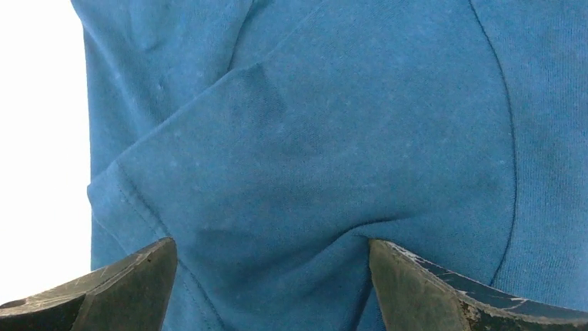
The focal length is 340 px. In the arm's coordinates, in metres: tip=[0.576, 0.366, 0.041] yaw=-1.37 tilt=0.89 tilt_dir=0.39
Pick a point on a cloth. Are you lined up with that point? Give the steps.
Cloth: pixel (310, 125)
Going straight down, the gripper lands at: (272, 248)
Gap right in the picture: about 0.019 m
Gap up in the picture: about 0.052 m
Picture right, in the arm's axes = (cos(yaw), sin(yaw)) = (cos(-1.37), sin(-1.37)) = (0.199, -0.980)
Picture up, in the arm's axes = (-sin(yaw), cos(yaw)) = (0.980, 0.199)
Move = gap right * picture right + gap up * picture up = 0.019 * (0.199, -0.980) + 0.052 * (0.980, 0.199) = (0.055, -0.008) m
Target = tip + move = (0.576, 0.366) + (0.055, -0.008) = (0.631, 0.358) m
Length of the move = sqrt(0.055^2 + (-0.008)^2) = 0.056 m
Lined up (within 0.02 m)? 0.056 >= 0.02, so no
